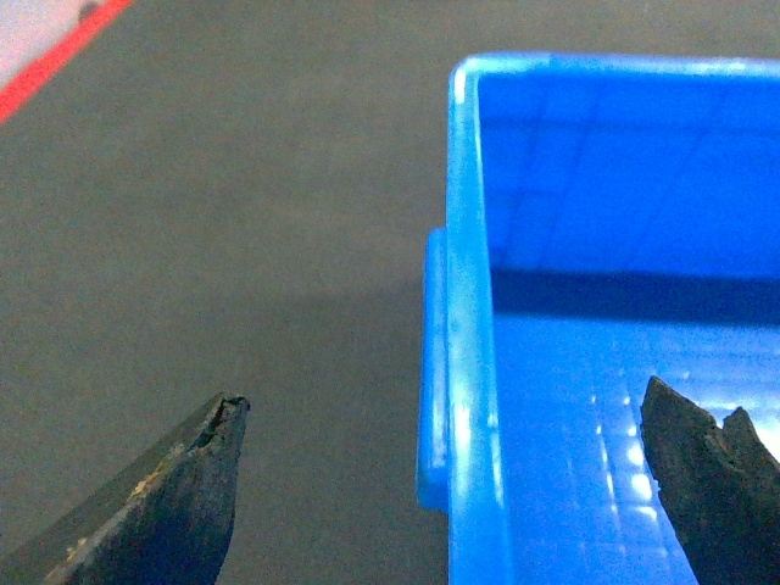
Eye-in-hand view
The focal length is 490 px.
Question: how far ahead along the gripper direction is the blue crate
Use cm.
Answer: 24.0 centimeters from the fingertips.

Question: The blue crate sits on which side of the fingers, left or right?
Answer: right

